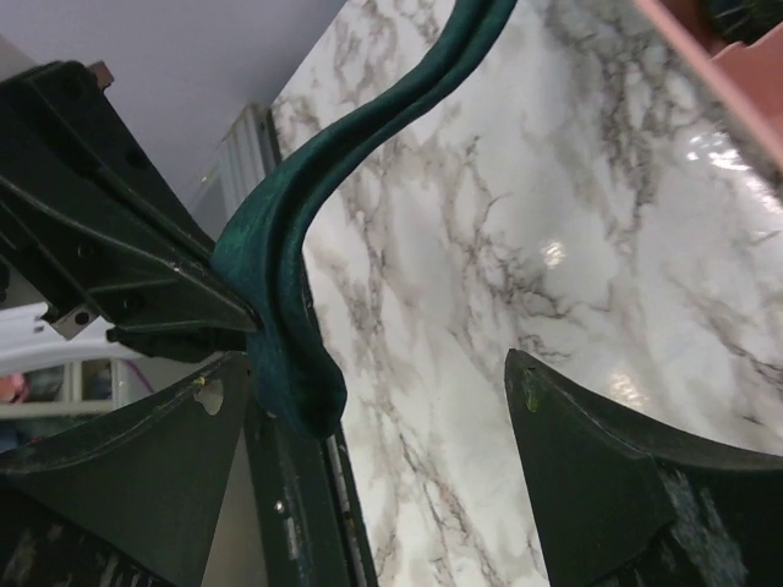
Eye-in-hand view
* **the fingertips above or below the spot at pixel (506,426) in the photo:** Above.
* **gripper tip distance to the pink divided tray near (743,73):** 7 in.
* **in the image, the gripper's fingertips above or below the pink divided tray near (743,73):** Below.
